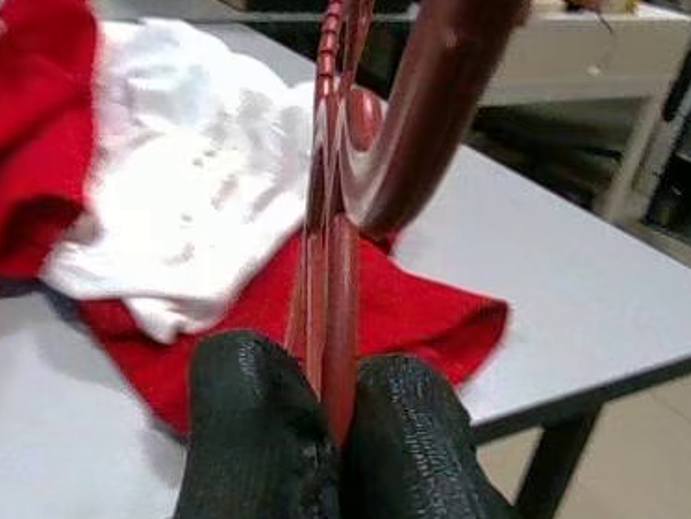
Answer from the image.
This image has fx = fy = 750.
> What's the camera's distance to the surface at (86, 62)?
409 mm
> What's the z-distance of the surface at (86, 104) from the camera?
399 mm
> Which is closer to the camera if you compare the surface at (263, 429) and the surface at (160, 60)?
the surface at (263, 429)
